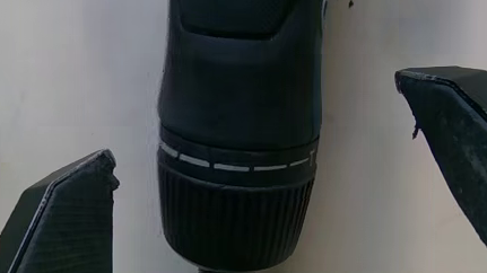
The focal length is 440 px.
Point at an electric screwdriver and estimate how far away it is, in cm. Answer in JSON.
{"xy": [252, 7], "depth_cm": 9.5}
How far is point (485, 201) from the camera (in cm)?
7.4
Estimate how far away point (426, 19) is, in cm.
12.3
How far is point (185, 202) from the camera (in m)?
0.11
